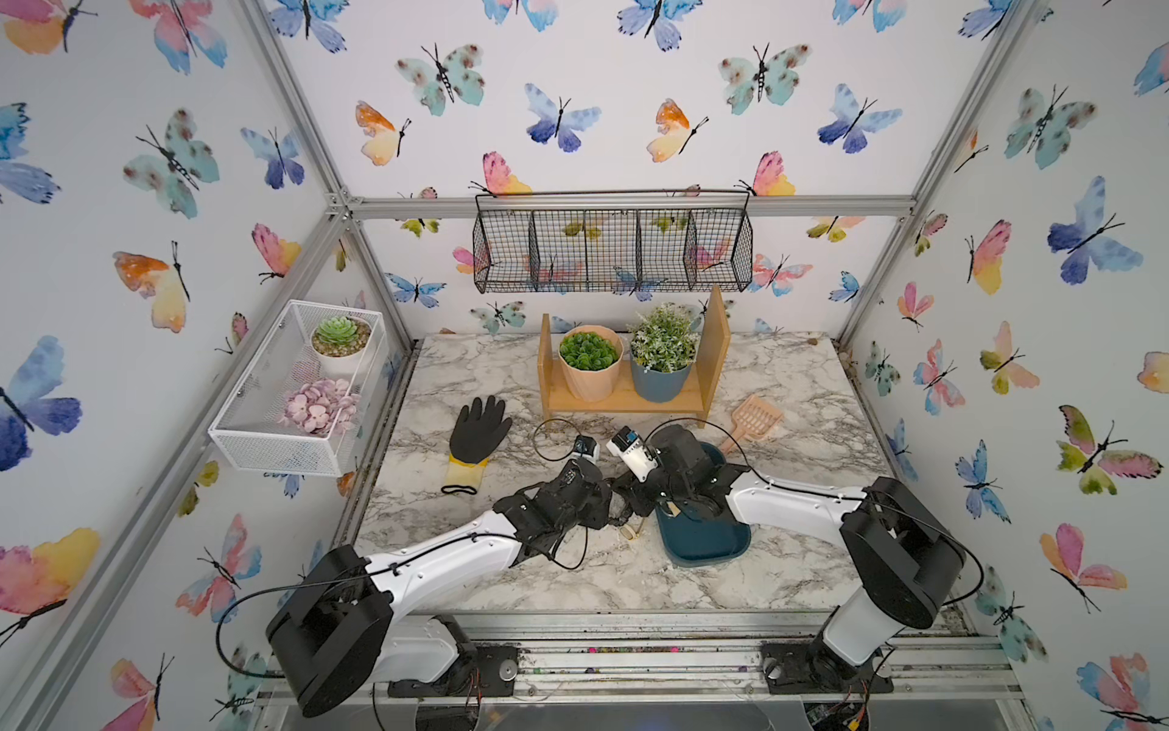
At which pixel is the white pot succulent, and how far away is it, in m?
(338, 345), 0.727 m
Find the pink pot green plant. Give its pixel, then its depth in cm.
(590, 357), 93.0 cm
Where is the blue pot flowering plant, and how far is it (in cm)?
(663, 343), 90.2 cm
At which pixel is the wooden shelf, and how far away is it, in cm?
(718, 321), 85.6 cm
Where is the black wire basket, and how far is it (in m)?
(705, 242), 0.996 m
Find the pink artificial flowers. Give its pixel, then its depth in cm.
(324, 406), 63.9 cm
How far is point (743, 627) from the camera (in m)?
0.824
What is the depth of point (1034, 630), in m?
0.720
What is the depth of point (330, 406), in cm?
64.5
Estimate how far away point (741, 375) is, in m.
1.158
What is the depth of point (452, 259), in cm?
107.1
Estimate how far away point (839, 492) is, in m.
0.526
